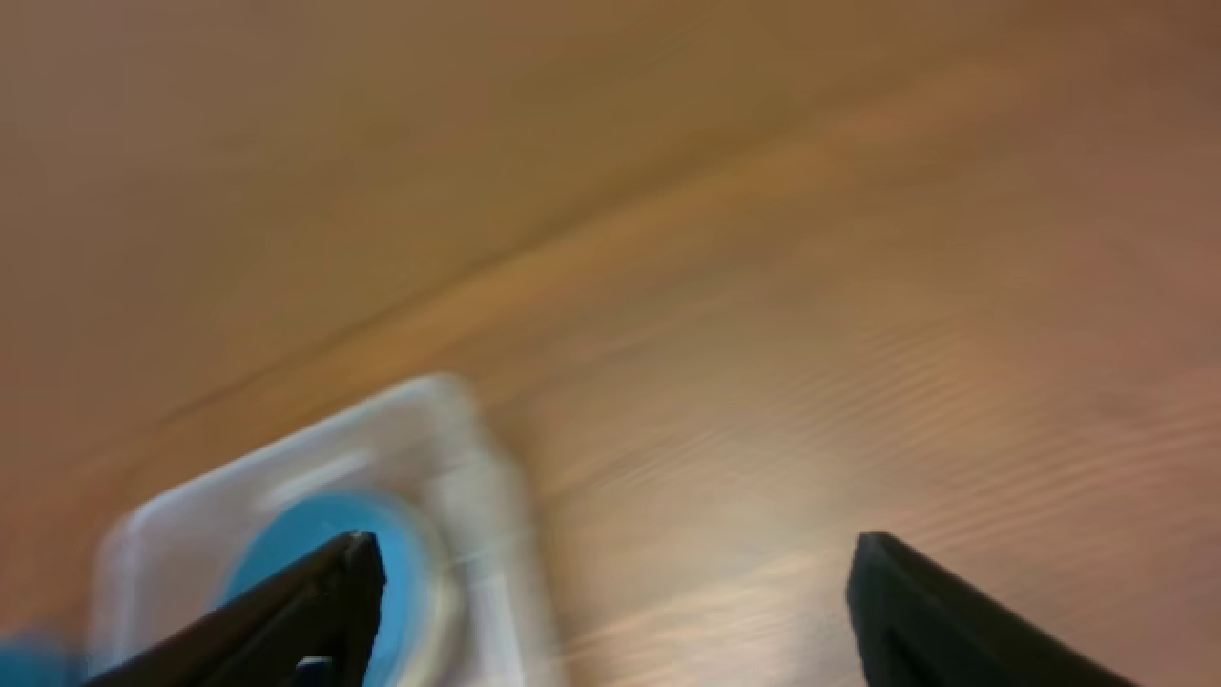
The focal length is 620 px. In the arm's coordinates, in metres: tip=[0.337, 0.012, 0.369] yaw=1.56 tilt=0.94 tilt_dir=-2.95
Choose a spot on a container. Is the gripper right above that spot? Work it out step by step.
Container: pixel (405, 445)
Where the gripper would land: (758, 644)
Offset right in the image ≈ -0.254 m
Offset up in the image ≈ 0.141 m
Image right, in the arm's axes = (cos(yaw), sin(yaw)) = (cos(1.56), sin(1.56)) = (0.011, 1.000)
Image up, in the arm's axes = (-sin(yaw), cos(yaw)) = (-1.000, 0.011)
Move = offset right × image right + offset up × image up = -0.254 × (0.011, 1.000) + 0.141 × (-1.000, 0.011) = (-0.144, -0.252) m
New position = tip + move = (0.337, 0.012) + (-0.144, -0.252) = (0.193, -0.240) m
Length of the move = √((-0.144)² + (-0.252)²) = 0.290 m
Lined up (within 0.02 m)? 0.290 ≥ 0.02, so no
